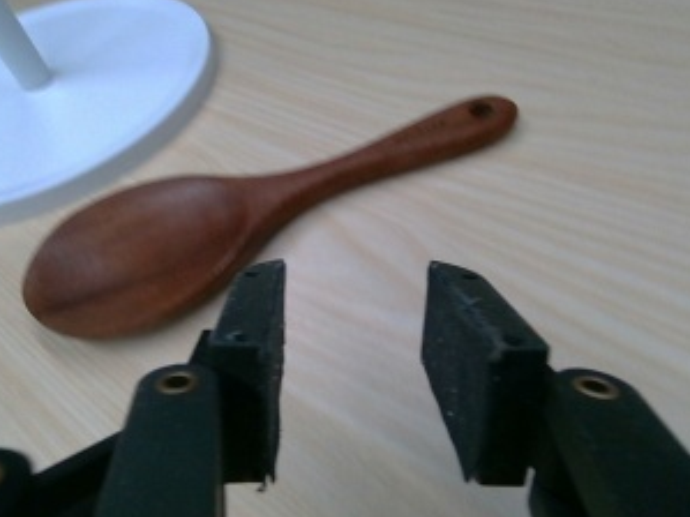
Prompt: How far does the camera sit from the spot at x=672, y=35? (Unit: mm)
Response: 252 mm, roughly.

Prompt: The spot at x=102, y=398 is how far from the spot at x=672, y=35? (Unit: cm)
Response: Approximately 29.8 cm.

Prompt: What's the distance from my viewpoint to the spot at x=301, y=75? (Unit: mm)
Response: Its depth is about 269 mm.

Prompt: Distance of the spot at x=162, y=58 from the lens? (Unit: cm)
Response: About 27.8 cm from the camera.

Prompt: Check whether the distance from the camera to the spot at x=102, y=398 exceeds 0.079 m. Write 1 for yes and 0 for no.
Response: 1

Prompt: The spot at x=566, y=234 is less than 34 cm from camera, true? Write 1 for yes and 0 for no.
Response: 1

